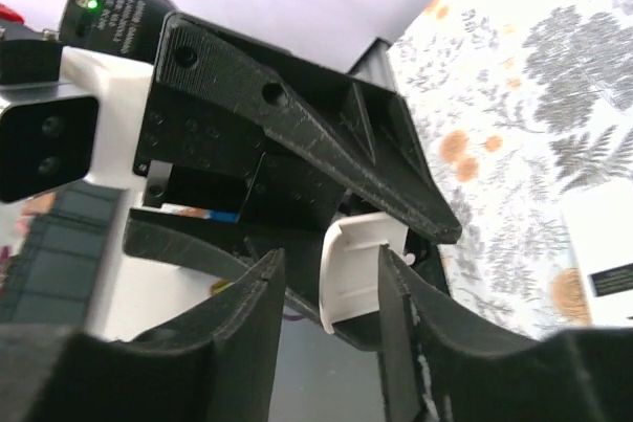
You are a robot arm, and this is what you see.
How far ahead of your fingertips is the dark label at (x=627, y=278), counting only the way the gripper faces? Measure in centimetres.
It's 5.9 centimetres.

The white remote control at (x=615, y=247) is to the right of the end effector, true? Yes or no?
Yes.

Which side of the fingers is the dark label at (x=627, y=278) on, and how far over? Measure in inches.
7.8 inches to the right, more or less.

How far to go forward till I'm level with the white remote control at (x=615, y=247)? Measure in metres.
0.081 metres in the pointing direction.

